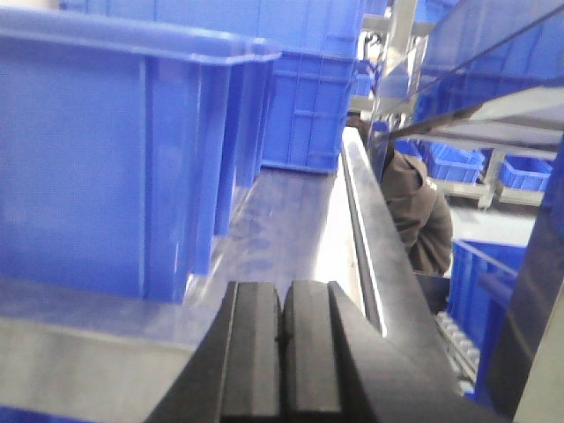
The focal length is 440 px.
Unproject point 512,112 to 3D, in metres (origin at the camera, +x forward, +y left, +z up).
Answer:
(0.337, -0.176, 0.065)

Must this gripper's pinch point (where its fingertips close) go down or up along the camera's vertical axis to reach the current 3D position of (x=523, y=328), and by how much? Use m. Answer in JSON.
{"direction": "down", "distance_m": 0.037}

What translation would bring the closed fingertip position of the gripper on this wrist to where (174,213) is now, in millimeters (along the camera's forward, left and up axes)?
(141, 63, 21)

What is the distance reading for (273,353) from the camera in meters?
0.084

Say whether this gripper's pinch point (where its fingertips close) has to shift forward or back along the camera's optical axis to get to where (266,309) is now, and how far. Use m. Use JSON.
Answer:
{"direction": "back", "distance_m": 0.021}

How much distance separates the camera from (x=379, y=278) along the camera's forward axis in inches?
12.64

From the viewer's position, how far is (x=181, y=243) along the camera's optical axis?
27.2 cm

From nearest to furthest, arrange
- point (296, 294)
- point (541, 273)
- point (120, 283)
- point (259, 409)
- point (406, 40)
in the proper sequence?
1. point (259, 409)
2. point (296, 294)
3. point (541, 273)
4. point (120, 283)
5. point (406, 40)

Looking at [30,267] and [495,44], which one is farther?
[495,44]

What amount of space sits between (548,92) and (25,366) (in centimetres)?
33.6

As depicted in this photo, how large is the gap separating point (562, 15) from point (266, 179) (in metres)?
0.406

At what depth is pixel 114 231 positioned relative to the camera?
0.264m

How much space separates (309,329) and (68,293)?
0.215 metres

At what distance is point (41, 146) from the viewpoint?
0.251 m

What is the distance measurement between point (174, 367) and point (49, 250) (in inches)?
4.28

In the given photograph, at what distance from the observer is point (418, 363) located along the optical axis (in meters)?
0.239

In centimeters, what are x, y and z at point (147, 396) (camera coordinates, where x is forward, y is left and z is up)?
(23.9, 7.2, -10.7)

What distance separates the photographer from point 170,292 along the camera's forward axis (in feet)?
0.909

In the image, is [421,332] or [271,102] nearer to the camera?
[421,332]

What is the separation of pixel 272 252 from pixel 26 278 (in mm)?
184

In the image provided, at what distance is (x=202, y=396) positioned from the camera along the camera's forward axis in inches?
2.76

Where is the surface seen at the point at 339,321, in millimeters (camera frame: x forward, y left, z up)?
(91, -12, -26)

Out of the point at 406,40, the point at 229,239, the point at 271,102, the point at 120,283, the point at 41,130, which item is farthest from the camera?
the point at 406,40

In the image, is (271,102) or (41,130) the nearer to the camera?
(41,130)

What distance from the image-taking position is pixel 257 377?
7.7cm

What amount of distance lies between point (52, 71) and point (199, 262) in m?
0.146

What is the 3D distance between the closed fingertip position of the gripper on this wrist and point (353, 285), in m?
0.229
